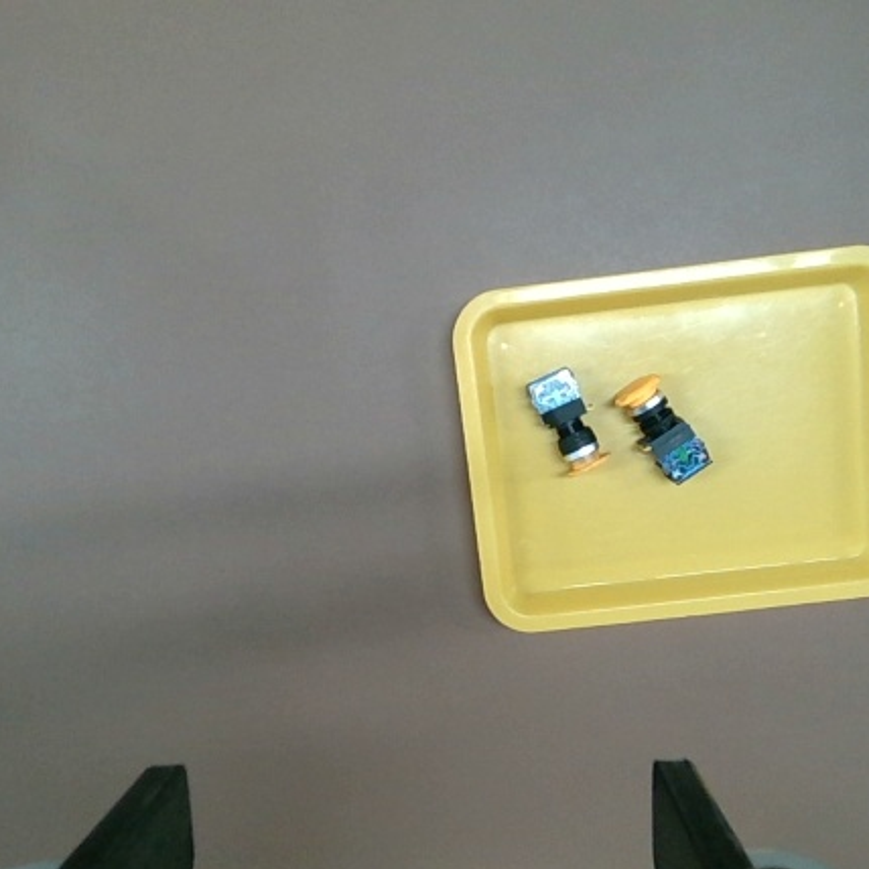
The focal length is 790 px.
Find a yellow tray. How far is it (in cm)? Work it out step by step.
Pixel: (778, 354)
Endpoints: (674, 268), (716, 610)
Apparent size = √((716 - 674)² + (610 - 268)²) = 345 px
True size ≈ 26.4 cm
Depth = focal length × true size / apparent size = 790 × 26.4 / 345 = 60.5 cm
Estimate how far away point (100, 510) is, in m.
0.642
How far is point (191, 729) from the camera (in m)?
0.672
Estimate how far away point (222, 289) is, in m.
0.608
